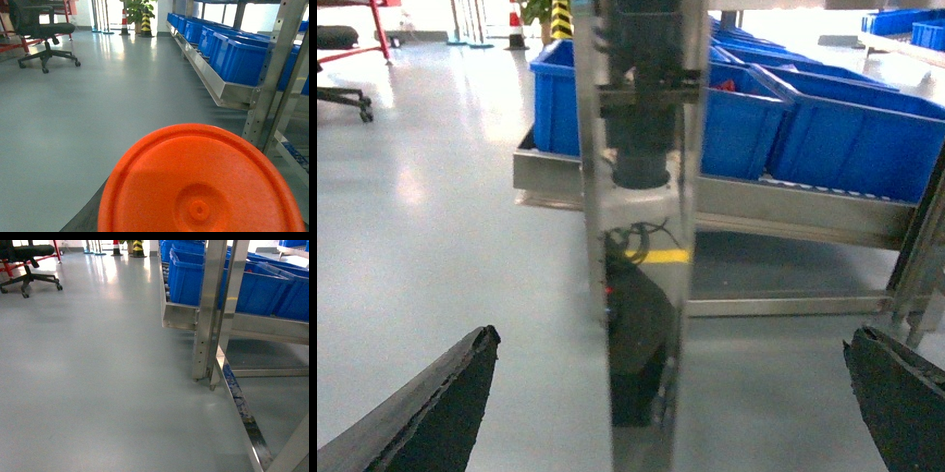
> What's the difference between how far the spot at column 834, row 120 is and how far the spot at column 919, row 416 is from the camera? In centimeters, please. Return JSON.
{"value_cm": 74.2}
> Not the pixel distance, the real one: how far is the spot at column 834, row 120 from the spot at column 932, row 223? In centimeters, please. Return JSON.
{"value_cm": 26.2}
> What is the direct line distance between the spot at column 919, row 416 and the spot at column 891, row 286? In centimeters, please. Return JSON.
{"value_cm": 97.5}
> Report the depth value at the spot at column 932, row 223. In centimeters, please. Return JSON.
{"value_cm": 79.9}
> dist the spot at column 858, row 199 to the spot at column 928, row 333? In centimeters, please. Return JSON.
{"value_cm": 35.6}
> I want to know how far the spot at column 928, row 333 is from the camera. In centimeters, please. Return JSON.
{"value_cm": 93.5}
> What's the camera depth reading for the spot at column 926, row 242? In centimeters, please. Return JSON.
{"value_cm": 81.6}
